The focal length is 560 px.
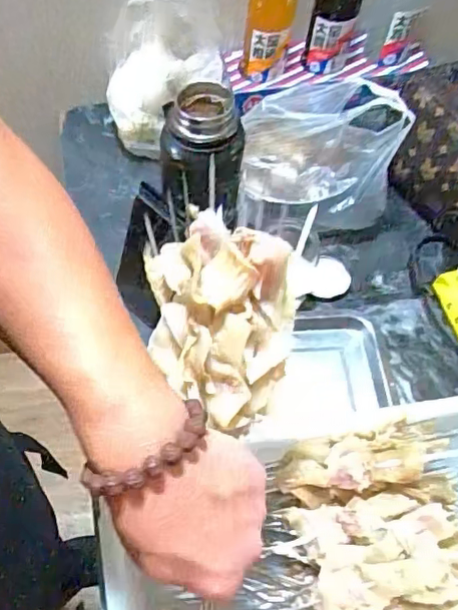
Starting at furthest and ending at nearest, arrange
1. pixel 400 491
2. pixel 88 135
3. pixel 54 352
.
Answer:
pixel 88 135 → pixel 400 491 → pixel 54 352

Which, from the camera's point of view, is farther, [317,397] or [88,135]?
[88,135]

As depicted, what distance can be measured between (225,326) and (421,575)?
30.2 centimetres

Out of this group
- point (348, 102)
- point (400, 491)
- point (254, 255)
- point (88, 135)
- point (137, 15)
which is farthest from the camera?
point (88, 135)

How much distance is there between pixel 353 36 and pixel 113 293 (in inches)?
28.77

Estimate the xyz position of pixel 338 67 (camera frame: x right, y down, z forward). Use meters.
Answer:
(0.154, -0.348, 0.937)

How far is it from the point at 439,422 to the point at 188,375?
329 mm

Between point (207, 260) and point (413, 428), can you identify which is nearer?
point (207, 260)

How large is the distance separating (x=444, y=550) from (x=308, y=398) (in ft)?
0.895

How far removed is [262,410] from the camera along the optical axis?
14.71 inches

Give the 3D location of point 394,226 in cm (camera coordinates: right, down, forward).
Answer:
(21.4, -9.7, 81.8)

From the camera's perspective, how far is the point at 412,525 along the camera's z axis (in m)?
0.502

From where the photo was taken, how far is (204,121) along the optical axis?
571 millimetres

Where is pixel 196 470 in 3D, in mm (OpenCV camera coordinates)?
(-19, 94, 305)

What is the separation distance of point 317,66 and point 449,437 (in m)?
0.605

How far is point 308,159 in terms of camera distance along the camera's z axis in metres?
0.772

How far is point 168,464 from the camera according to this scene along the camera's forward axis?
11.33 inches

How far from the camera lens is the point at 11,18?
2.697 ft

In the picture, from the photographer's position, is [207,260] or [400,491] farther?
[400,491]

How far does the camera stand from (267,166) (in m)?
0.795

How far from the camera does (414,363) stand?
2.414ft

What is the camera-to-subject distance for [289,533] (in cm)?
53.0

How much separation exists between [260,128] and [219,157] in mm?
203
